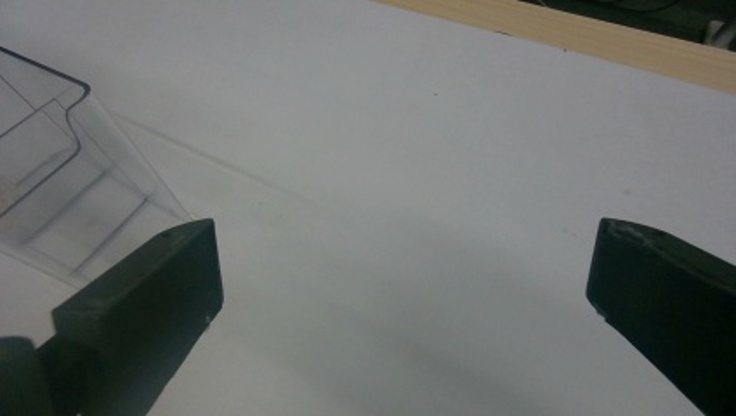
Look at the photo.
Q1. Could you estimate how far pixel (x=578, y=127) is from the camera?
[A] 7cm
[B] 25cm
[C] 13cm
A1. [B]

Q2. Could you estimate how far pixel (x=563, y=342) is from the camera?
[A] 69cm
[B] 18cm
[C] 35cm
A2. [B]

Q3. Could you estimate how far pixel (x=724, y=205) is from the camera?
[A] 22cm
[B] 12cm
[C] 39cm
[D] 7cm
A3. [A]

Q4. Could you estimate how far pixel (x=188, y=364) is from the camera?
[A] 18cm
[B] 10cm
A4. [A]

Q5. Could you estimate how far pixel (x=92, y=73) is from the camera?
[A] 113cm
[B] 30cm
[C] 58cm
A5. [B]

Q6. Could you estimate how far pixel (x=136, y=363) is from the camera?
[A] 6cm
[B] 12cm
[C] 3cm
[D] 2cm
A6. [A]

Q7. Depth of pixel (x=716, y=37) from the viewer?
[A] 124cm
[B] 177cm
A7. [A]

